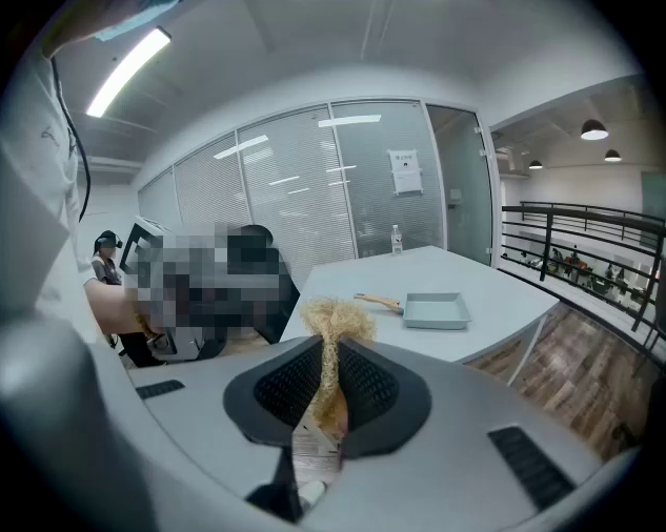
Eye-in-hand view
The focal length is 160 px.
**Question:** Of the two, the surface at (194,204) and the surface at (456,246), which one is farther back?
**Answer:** The surface at (456,246)

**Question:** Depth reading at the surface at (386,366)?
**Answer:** 7 cm

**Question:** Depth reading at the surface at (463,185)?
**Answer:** 175 cm

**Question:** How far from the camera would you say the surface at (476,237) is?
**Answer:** 181 cm

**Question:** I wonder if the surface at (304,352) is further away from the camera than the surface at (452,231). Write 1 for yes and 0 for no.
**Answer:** 0

